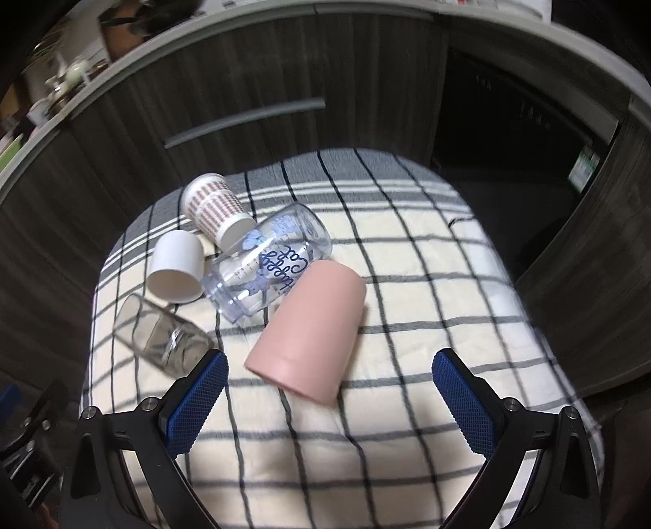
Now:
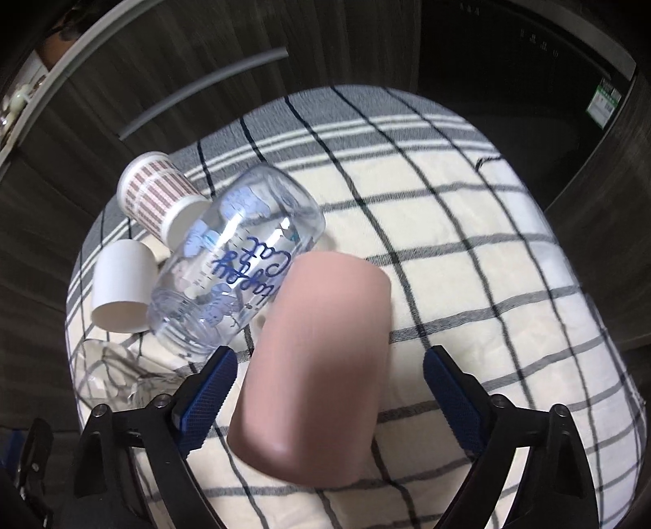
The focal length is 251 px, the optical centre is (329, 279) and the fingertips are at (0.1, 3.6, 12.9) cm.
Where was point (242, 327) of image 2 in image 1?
[263, 307]
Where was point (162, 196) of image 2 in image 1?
[223, 208]
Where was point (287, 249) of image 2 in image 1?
[306, 258]
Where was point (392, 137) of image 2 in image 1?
[390, 197]
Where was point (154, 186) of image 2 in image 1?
[217, 199]
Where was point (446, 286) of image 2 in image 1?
[408, 302]
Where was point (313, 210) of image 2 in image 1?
[326, 240]
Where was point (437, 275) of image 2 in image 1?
[403, 294]
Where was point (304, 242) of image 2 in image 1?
[316, 259]
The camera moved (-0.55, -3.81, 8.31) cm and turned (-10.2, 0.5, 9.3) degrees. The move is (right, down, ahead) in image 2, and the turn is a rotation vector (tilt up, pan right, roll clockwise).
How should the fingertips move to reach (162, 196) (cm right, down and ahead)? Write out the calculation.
Match in image 1: (223, 208)
Lens distortion: too large to triangulate
Estimated depth ≈ 16.1 cm
Right of the camera ≈ -13.5 cm
Down from the camera ≈ -6.7 cm
Offset = (right, down, depth) - fingertips = (-13.5, -6.7, 16.1) - (0.1, 3.6, 12.9) = (-13.6, -10.3, 3.2) cm
Between the fingers? no
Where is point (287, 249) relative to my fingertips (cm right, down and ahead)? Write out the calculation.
Match in image 1: (306, 258)
Lens distortion: small
With the camera's turn undone = (306, 258) rotated by (10.2, -0.5, -9.3) degrees = (296, 216)
Parallax in y = 216 - 249 = -33 px
Pixels from centre = 216 - 279 = -63 px
Depth = (focal length × move down - pixels from centre × move ahead) / parallax = (251 × (-3.81) - (-63) × 8.31) / (-33) = (-956.31 - (-523.53)) / (-33) = -432.78 / (-33) = 13.1 cm
Right of the camera = (x - centre x) × depth / focal length = (287 - 329) × 13.1 / 251 = -2.2 cm
Down from the camera = (y - centre y) × depth / focal length = (249 - 279) × 13.1 / 251 = -1.6 cm
Offset = (right, down, depth) - fingertips = (-2.2, -1.6, 13.1) - (0.1, 3.6, 12.9) = (-2.3, -5.2, 0.2) cm
Between the fingers? no
